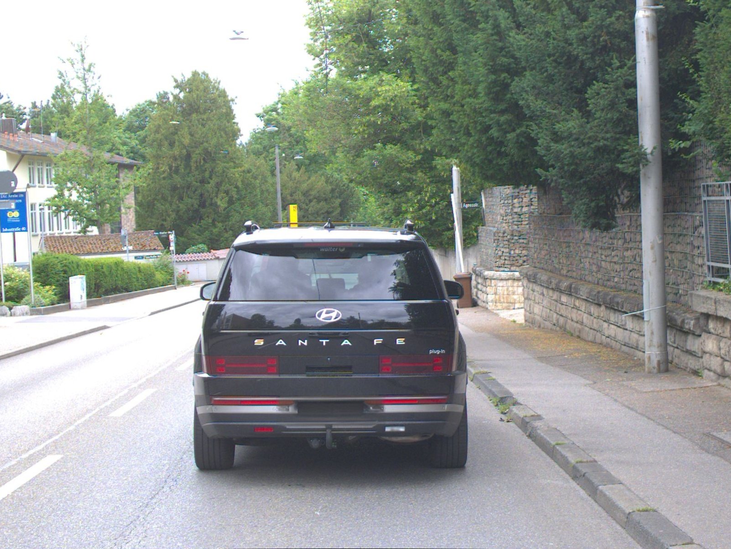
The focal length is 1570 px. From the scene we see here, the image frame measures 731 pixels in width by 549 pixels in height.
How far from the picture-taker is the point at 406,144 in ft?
180

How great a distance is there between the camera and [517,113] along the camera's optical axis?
21645 mm

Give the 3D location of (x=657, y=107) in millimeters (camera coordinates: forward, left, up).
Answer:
(16439, -3064, 1738)

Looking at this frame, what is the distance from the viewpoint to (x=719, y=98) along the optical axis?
15147 mm

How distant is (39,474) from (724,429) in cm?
524

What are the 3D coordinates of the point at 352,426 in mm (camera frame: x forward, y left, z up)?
(9910, 78, -954)

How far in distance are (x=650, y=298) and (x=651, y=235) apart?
0.78 meters

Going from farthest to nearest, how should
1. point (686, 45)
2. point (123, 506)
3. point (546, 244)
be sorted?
1. point (546, 244)
2. point (686, 45)
3. point (123, 506)

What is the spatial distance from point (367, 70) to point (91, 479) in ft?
142

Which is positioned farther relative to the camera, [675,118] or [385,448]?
[675,118]

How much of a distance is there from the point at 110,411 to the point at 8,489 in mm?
5435

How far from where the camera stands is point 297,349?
32.1ft

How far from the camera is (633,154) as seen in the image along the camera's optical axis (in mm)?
16960

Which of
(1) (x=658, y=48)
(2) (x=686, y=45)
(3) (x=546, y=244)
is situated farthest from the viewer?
(3) (x=546, y=244)

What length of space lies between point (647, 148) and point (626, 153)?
1.92ft

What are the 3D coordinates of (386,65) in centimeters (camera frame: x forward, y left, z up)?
(5299, -72, 703)

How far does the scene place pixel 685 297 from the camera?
17697 mm

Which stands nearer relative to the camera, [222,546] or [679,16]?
[222,546]

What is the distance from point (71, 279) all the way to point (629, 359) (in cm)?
3383

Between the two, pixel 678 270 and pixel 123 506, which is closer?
pixel 123 506

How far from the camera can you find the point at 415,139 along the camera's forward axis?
2114 inches

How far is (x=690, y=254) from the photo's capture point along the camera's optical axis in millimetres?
17362

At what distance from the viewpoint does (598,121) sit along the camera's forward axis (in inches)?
749
